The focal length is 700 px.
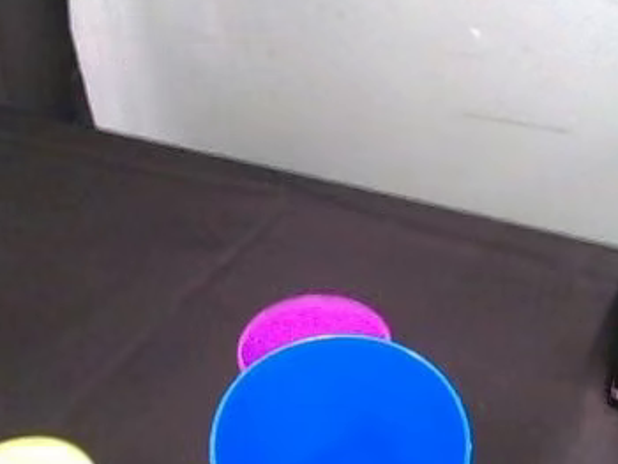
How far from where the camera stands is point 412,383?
0.17 meters

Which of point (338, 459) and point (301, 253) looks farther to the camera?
point (301, 253)

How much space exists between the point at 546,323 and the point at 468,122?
403mm

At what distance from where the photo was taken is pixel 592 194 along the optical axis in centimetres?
73.7

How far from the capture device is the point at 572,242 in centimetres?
47.8

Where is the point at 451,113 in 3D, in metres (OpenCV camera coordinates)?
(0.156, -0.128, 0.780)

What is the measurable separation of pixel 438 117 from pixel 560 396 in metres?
0.48

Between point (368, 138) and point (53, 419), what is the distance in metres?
0.57

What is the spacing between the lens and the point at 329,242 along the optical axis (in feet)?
1.63

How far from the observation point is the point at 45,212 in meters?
0.56

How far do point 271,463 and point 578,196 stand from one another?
64.9cm

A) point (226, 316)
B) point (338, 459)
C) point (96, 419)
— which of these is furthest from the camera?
point (226, 316)

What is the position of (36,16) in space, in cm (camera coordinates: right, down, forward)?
(-33.0, -25.9, 86.3)

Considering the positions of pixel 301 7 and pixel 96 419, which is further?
pixel 301 7

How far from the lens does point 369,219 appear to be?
1.704ft

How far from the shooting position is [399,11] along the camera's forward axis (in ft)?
2.48

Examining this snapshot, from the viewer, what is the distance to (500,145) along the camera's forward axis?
2.513 ft

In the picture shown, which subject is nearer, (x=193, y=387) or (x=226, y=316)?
(x=193, y=387)

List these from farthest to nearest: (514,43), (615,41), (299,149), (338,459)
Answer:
(299,149), (514,43), (615,41), (338,459)

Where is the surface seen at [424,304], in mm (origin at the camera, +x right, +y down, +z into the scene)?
(72, 46, 432)

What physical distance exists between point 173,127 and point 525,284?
699mm

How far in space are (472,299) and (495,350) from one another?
4.7cm

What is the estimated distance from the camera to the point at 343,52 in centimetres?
81.6
